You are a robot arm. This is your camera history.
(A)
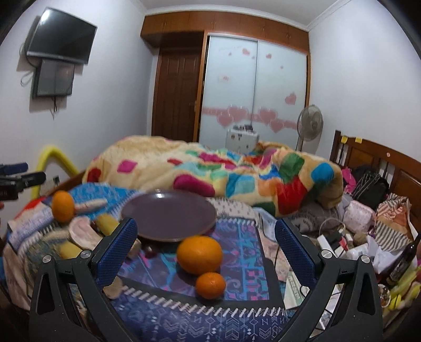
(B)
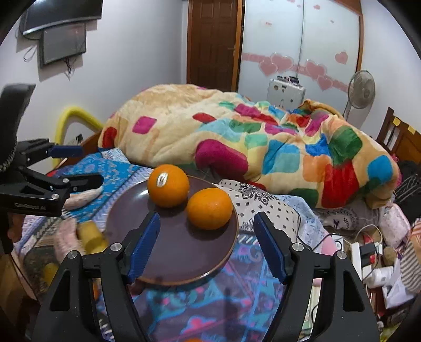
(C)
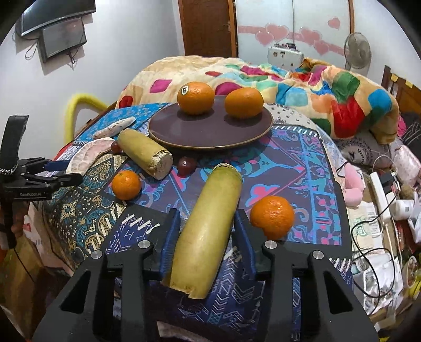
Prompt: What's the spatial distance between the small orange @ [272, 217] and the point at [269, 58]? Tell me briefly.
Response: Around 176.9 cm.

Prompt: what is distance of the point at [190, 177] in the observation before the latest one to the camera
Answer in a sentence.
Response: It's about 29.6 cm away.

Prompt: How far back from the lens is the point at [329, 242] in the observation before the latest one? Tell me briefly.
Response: Roughly 34.4 cm.

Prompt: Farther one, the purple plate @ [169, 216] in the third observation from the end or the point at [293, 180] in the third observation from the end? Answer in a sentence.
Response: The point at [293, 180] in the third observation from the end is more distant.

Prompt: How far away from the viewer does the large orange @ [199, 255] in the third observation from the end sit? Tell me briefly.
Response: About 18.8 cm.

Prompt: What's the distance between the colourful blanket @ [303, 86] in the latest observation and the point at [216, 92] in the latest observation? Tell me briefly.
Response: Somewhere around 37.0 cm.

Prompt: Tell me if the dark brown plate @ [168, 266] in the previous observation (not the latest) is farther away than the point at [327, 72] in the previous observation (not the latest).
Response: no

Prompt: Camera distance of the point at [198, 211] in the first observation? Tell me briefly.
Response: 34.7 cm or so.

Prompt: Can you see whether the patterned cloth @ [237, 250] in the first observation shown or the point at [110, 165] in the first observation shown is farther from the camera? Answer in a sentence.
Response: The point at [110, 165] in the first observation shown, it's more distant.

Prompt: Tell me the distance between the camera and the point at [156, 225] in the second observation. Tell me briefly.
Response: Approximately 10.4 cm.

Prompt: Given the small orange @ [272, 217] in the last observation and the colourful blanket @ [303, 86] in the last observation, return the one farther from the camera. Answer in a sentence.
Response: The colourful blanket is the farther one.

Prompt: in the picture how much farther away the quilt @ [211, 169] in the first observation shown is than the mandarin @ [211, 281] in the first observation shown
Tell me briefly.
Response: 62.0 cm behind.

